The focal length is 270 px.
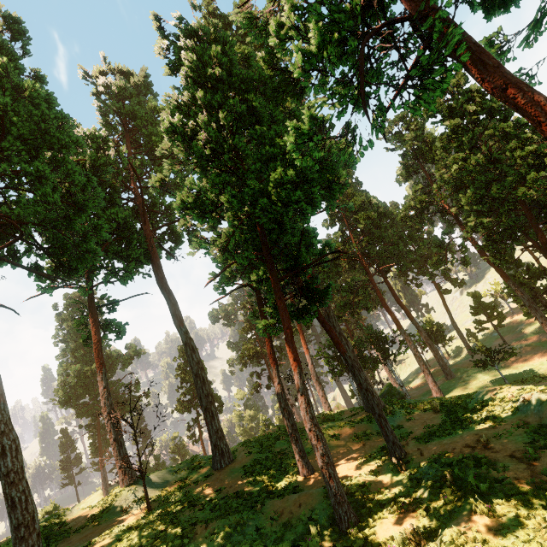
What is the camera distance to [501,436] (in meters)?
11.8

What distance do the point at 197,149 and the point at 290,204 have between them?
4492 millimetres

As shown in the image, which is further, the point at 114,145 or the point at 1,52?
the point at 114,145

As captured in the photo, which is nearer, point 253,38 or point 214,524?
point 253,38

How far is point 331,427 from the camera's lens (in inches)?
808

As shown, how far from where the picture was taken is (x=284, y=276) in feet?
42.5

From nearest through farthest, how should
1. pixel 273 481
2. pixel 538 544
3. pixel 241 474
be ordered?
pixel 538 544, pixel 273 481, pixel 241 474

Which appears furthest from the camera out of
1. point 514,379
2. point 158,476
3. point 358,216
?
point 358,216

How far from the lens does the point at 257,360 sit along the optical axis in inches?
1941

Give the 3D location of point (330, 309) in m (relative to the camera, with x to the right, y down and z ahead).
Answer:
(4.95, 3.16, 23.81)

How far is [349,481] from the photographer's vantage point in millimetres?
13102

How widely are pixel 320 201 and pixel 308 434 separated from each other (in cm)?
950

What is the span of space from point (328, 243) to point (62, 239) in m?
16.3

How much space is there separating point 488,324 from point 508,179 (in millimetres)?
49050

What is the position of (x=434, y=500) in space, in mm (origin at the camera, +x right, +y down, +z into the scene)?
(5822, 8200, 9883)

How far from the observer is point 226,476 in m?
17.5

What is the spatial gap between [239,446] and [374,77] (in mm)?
24778

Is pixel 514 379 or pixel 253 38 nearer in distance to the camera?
pixel 253 38

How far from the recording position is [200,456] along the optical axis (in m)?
21.6

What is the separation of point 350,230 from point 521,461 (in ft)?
114

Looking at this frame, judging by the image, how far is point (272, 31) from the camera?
25.4ft

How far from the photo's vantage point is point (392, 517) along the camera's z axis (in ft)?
34.0

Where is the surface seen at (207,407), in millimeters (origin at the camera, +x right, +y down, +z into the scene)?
(-4851, 9797, 20031)
